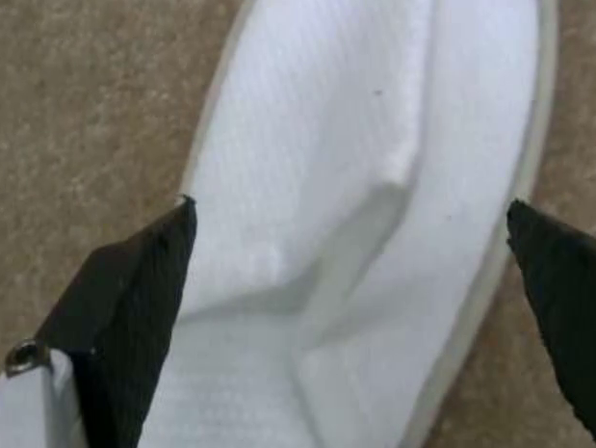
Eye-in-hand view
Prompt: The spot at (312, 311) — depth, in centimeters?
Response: About 13.8 centimeters

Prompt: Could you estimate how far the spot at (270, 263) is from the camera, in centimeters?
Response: About 14.0 centimeters

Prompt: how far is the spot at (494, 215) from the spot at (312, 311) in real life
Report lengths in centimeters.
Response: About 6.1 centimeters

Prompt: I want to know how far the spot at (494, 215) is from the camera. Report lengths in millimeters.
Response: About 143 millimeters

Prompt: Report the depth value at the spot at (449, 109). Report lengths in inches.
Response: About 5.8 inches

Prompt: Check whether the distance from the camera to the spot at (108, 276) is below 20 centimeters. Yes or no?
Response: Yes

